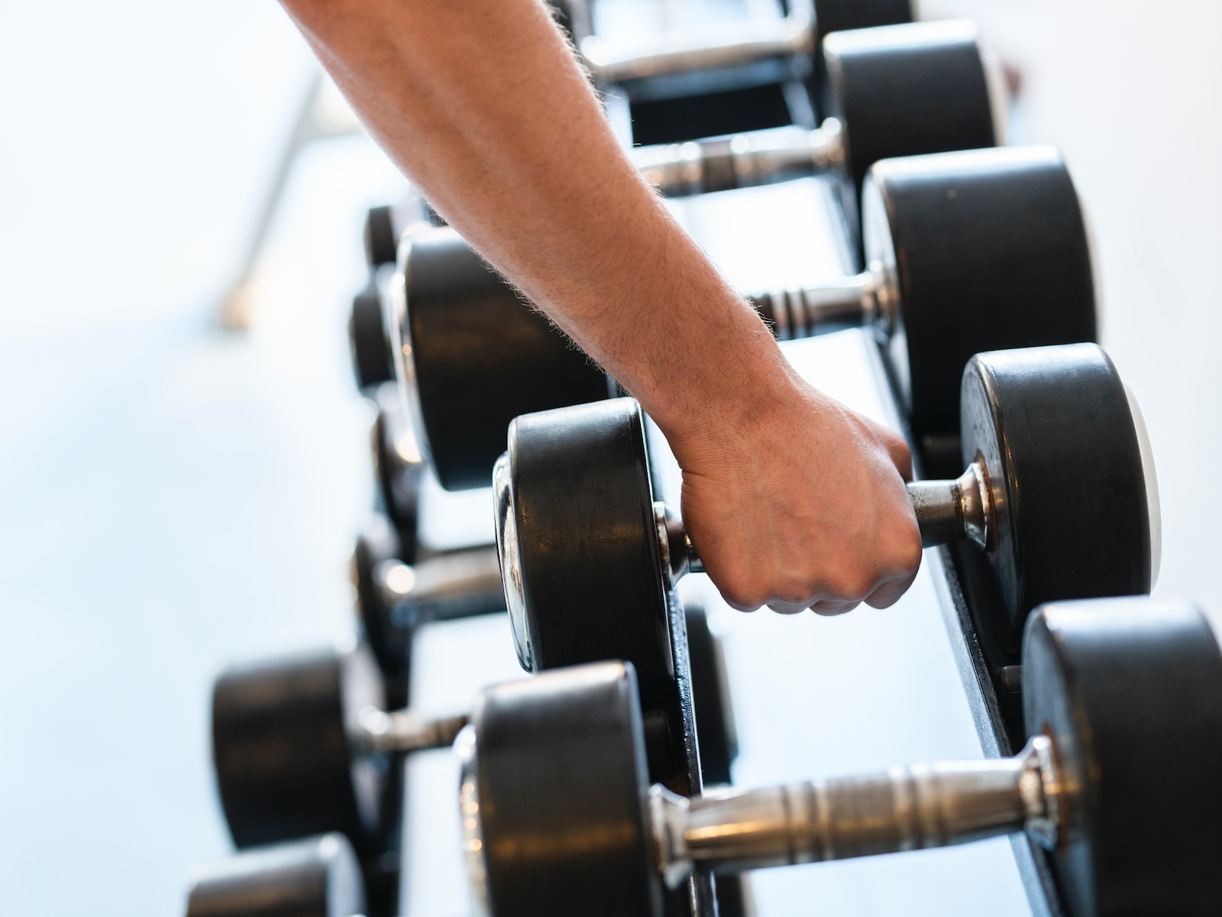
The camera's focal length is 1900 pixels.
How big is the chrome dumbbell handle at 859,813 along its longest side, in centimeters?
approximately 15.9 centimeters
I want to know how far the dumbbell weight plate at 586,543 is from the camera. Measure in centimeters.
approximately 81.6 centimeters
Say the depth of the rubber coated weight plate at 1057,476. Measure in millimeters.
approximately 824 millimeters
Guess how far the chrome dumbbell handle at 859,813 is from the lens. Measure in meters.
approximately 0.736 meters
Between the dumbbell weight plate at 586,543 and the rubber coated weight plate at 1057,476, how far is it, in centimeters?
approximately 20.7 centimeters
